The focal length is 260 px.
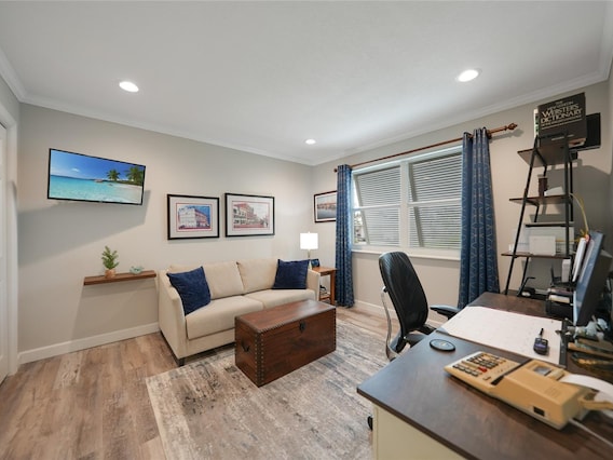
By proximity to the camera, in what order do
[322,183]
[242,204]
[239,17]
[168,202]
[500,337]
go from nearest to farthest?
[500,337] → [239,17] → [168,202] → [242,204] → [322,183]

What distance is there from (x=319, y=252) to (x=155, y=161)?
2.89m

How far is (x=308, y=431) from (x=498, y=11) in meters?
2.84

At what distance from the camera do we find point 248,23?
5.43 feet

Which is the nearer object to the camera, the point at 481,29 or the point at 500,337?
the point at 500,337

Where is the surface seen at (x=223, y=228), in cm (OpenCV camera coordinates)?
(-120, -2, 381)

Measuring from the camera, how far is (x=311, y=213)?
490 cm

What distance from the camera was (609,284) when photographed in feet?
5.30

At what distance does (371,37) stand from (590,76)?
199 centimetres

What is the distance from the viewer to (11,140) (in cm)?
233

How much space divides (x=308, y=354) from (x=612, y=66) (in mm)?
3347

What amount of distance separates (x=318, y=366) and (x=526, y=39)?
2994 mm

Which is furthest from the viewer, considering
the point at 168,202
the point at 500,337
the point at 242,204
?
the point at 242,204

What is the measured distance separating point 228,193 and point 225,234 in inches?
23.7

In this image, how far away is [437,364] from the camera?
3.09 ft

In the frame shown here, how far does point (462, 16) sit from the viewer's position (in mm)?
1583

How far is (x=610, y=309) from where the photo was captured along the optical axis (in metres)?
1.41

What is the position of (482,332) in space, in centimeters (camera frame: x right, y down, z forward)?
(84, 48, 122)

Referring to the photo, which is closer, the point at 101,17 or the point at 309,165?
the point at 101,17

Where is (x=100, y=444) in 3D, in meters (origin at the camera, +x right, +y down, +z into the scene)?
(-1.24, 1.29, 1.59)

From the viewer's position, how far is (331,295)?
412cm

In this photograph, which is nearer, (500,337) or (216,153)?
(500,337)

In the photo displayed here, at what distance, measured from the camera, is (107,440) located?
1.62m
